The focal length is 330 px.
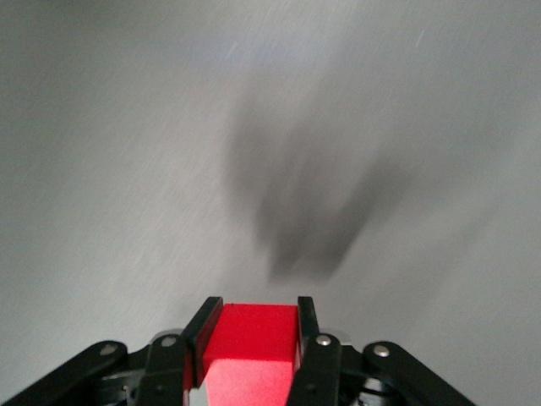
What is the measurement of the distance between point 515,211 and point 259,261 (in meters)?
0.14

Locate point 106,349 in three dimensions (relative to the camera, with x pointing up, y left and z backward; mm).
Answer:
(-49, 56, -109)

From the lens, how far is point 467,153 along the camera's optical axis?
16.9 cm

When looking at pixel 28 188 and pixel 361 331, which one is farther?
pixel 361 331

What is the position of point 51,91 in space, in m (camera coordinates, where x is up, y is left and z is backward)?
(0.057, 0.111, -0.163)

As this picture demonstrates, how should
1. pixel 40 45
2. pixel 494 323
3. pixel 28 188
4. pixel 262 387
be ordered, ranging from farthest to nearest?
pixel 494 323
pixel 28 188
pixel 40 45
pixel 262 387

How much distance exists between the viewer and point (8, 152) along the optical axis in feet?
0.57

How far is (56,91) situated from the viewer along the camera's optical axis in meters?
0.16

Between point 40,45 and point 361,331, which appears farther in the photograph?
point 361,331

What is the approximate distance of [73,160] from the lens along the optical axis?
17.4 cm

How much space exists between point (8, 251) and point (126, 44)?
0.14 meters

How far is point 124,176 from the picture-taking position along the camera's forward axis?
176 mm

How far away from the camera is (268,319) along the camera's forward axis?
0.440 ft

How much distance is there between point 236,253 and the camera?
18.9 cm

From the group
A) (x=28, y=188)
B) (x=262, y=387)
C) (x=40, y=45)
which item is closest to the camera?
(x=262, y=387)

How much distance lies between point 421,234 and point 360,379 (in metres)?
0.11

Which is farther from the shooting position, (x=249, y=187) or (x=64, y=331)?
(x=64, y=331)

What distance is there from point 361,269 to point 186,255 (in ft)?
0.34

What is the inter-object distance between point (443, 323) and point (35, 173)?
25.4cm

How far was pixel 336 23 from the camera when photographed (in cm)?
15.2

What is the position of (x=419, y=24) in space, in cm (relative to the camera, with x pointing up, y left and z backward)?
(8.4, -6.9, -15.1)

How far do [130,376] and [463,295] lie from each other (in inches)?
7.30

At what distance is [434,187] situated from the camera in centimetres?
17.5
